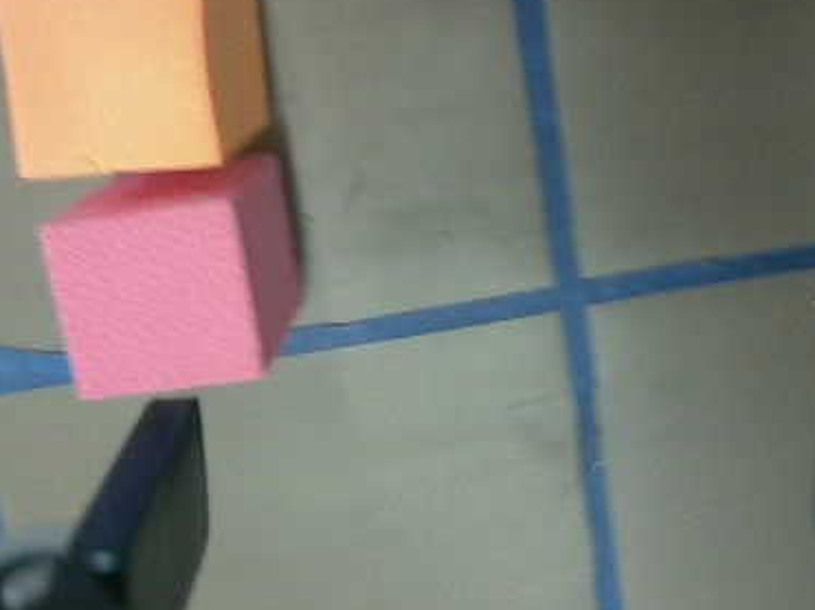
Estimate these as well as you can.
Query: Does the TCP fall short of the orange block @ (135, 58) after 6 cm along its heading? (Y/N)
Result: Y
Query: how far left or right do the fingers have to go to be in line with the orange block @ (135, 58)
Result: 3.9 in to the left
